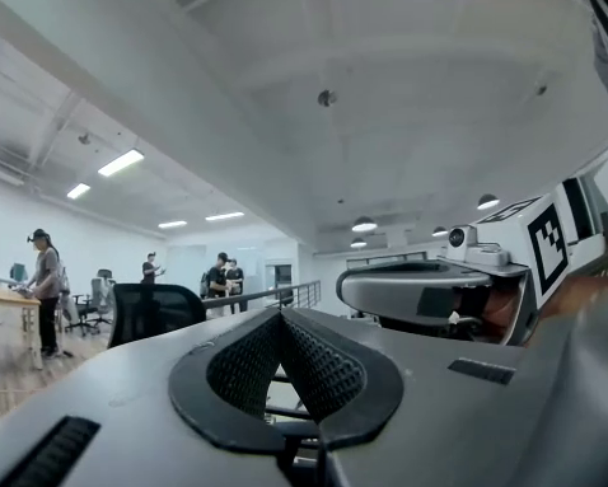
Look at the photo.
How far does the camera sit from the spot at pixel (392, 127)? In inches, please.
132.8

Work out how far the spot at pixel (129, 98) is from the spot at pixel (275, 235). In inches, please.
212.2

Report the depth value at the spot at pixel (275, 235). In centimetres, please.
603.9

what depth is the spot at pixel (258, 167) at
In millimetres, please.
2770

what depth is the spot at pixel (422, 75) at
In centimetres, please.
213.4

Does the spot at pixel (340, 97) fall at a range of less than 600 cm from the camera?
yes

